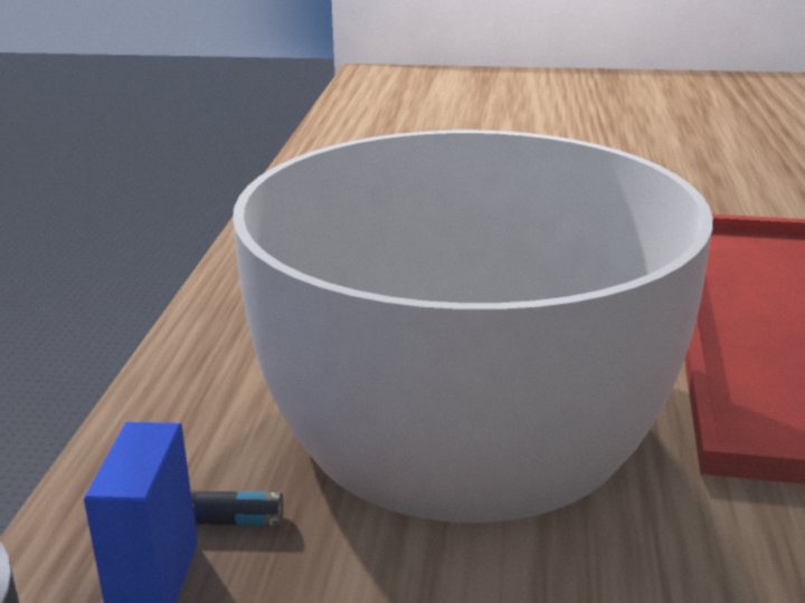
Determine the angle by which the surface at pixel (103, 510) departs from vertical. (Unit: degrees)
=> 0
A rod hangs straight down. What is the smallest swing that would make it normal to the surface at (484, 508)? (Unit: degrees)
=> 62
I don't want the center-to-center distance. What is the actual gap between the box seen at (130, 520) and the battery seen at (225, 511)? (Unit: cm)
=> 0.8
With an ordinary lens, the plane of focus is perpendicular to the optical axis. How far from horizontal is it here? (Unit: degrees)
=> 63
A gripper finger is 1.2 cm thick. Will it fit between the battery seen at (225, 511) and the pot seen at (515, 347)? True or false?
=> true
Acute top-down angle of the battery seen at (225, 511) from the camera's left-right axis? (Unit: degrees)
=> 2
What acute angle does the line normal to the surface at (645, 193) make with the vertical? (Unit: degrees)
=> 89
